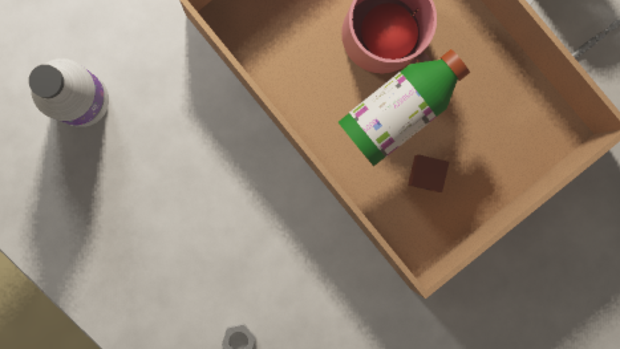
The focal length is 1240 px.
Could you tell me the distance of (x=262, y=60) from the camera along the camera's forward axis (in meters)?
1.338

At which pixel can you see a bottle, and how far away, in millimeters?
[404,106], 1206 millimeters

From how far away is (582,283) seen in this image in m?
1.352

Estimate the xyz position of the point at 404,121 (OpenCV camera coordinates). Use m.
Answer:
(0.090, -0.051, 1.209)

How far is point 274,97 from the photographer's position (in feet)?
4.390

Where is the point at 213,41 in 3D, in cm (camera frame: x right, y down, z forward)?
(-9.6, -13.3, 123.8)

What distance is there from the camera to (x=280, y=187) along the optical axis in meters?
1.341

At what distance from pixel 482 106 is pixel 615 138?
0.533ft

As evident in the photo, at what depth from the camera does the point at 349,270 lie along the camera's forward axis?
1343mm

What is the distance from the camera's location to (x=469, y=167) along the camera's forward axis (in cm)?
134.5

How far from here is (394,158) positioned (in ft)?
4.404

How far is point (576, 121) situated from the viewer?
1351 millimetres

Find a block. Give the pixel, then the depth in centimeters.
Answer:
[428, 173], 131.1 centimeters
